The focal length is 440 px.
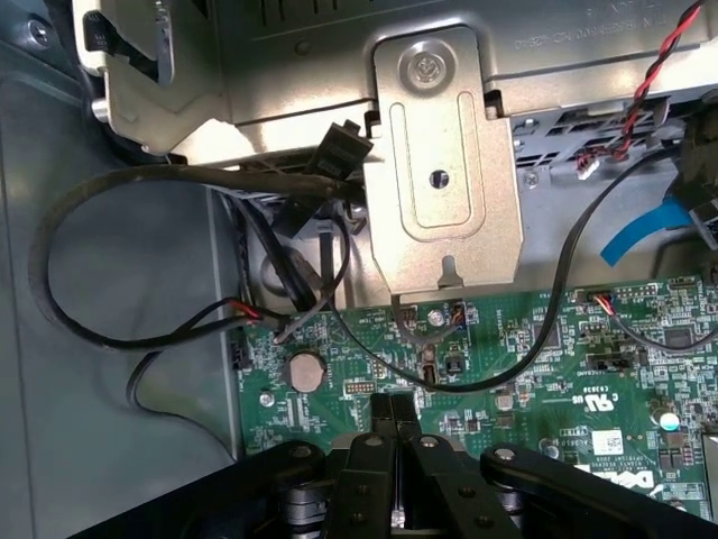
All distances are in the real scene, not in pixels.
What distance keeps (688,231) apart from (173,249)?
0.822ft

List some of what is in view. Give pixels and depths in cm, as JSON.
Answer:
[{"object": "silver metal bracket", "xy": [450, 168], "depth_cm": 14.2}]

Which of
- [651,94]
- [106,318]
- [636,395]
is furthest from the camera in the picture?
[636,395]

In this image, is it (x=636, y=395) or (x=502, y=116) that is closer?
(x=502, y=116)

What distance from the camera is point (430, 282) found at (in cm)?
14.3

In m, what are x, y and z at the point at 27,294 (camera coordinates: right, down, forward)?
(-0.096, 0.006, 0.127)

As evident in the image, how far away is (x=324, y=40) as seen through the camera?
0.151 metres

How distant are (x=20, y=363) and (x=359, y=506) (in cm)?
10.6

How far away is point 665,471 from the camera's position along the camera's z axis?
205mm

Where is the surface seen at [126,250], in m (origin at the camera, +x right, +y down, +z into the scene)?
(-0.091, -0.009, 0.172)

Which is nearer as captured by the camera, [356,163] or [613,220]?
[356,163]

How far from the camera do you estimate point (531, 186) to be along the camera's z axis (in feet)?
0.746

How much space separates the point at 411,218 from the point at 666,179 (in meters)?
0.159

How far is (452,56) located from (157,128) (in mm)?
94

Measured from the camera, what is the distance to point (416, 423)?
0.130 m

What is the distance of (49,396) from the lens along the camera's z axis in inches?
5.13

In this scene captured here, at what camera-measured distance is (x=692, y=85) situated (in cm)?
13.4

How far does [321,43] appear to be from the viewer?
0.495 ft
